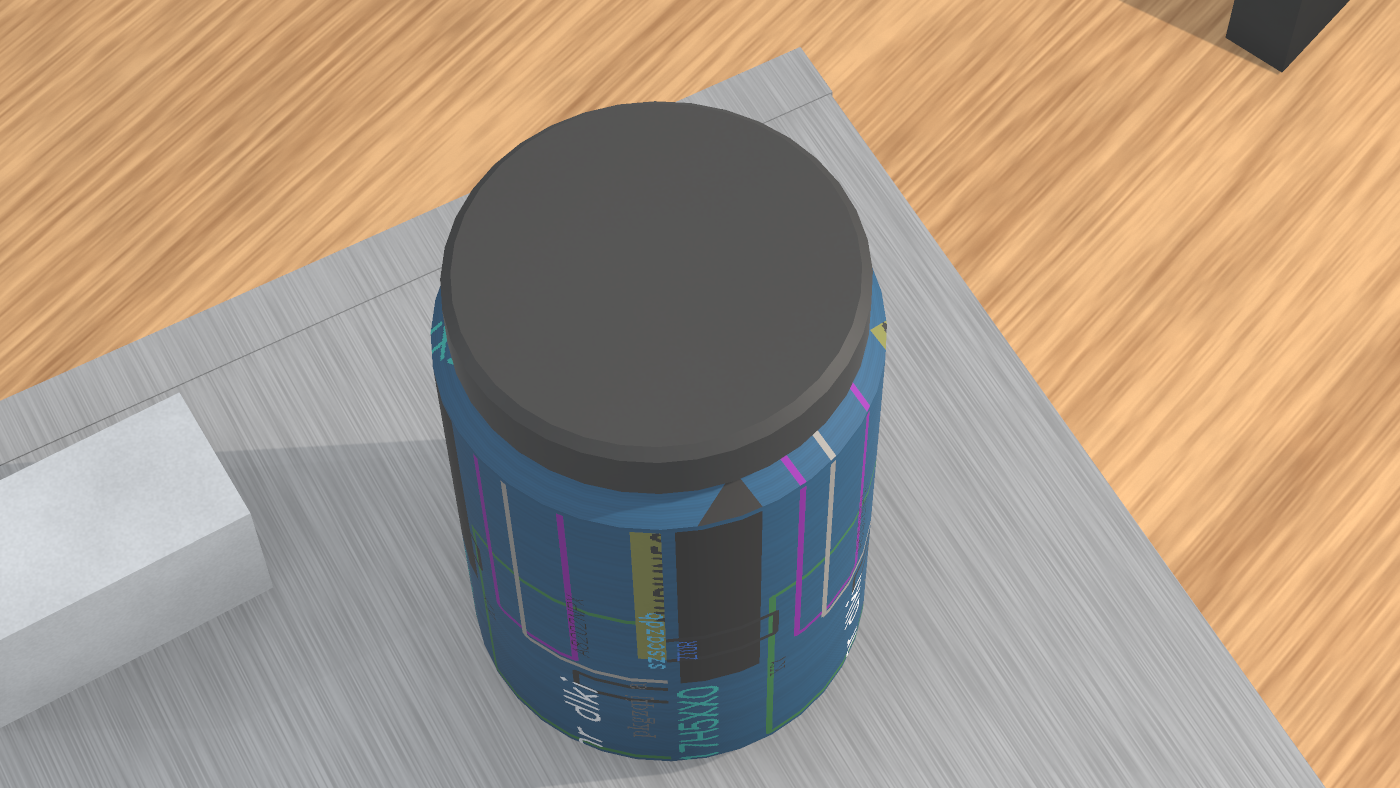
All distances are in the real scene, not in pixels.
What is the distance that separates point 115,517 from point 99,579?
15 mm

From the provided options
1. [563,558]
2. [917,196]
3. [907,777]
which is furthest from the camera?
[917,196]

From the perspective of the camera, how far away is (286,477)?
62.4 centimetres

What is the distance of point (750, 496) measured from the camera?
49.5 cm

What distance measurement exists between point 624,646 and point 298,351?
143 mm

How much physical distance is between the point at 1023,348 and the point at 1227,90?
261 mm

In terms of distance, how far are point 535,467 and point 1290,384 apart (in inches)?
54.38

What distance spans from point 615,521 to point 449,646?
0.119m

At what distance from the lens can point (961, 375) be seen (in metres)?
0.636

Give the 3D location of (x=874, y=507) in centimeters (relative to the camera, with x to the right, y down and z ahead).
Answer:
(3.9, 2.5, 61.9)

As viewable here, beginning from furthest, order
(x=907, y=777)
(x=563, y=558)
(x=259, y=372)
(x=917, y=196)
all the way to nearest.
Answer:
(x=917, y=196)
(x=259, y=372)
(x=907, y=777)
(x=563, y=558)

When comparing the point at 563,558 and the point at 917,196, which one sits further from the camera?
the point at 917,196

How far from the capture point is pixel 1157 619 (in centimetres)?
60.4

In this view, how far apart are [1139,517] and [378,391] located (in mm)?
1185

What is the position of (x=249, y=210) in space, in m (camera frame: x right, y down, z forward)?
(-0.306, -0.125, 1.894)

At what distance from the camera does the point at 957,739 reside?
59.0 cm

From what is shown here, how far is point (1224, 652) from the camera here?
0.600m

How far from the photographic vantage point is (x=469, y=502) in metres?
0.528

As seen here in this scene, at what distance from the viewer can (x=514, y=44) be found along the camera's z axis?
196.5 cm

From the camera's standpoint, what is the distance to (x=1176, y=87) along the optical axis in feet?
6.363

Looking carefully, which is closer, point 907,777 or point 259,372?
point 907,777

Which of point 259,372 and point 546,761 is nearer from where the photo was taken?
point 546,761

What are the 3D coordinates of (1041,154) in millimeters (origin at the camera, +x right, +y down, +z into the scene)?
(234, -164, 1911)
